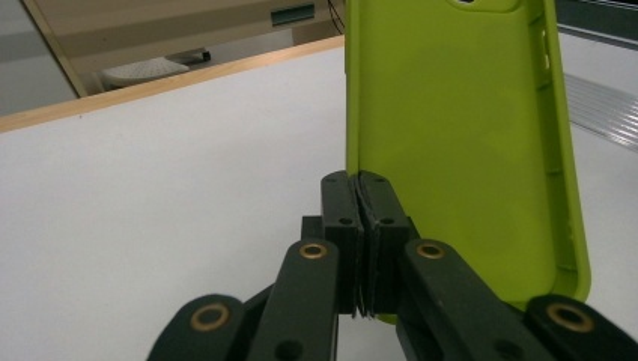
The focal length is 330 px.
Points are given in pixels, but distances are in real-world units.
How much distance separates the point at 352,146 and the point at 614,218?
204 millimetres

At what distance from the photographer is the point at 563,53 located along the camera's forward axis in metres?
0.402

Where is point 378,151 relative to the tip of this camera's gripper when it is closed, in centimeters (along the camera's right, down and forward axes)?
(1.1, -1.8, 0.1)

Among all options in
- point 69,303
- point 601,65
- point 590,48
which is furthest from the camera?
point 590,48

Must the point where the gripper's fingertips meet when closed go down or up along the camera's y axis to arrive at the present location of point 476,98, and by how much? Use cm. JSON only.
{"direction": "up", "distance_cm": 3.7}

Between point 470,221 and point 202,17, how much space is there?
56.28 inches

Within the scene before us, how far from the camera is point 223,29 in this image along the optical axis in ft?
4.401

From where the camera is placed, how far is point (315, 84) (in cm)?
36.6

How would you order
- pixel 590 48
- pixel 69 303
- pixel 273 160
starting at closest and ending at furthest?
pixel 69 303, pixel 273 160, pixel 590 48

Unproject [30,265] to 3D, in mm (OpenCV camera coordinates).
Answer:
(-176, 52, 197)

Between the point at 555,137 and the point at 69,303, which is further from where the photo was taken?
the point at 69,303

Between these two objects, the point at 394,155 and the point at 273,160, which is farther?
the point at 273,160

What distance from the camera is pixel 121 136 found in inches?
11.96

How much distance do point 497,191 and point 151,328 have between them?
17.1cm

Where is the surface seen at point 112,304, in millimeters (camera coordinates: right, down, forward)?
(-112, 67, 175)

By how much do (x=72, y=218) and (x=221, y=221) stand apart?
4.22 inches

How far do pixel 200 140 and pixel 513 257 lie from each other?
0.845ft

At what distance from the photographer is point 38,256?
0.202m

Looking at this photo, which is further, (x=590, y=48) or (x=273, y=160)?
(x=590, y=48)

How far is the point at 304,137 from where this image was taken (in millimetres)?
288

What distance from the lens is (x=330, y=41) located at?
527 mm

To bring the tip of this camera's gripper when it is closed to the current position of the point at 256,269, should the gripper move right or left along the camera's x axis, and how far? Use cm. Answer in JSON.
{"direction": "left", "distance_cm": 4.6}

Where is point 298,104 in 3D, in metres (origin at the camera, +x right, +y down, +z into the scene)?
(-0.021, -0.078, 0.334)

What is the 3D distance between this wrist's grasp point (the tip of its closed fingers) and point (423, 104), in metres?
0.045

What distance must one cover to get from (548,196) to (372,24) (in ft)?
0.281

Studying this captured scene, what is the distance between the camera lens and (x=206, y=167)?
0.860ft

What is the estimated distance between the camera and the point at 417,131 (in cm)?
11.6
